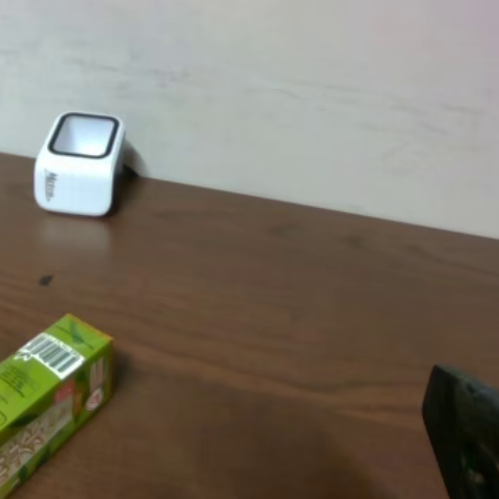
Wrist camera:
### is the green box at x=40, y=394 on the gripper's right side
Answer yes or no.
No.

### What is the Euclidean distance from the gripper fingertips to the white scanner at x=79, y=154? (in meters)
0.431

### Is the green box at x=40, y=394 beyond where the jaws end up after a 0.06 meters advance along their pointing direction? Answer yes or no.
Yes.

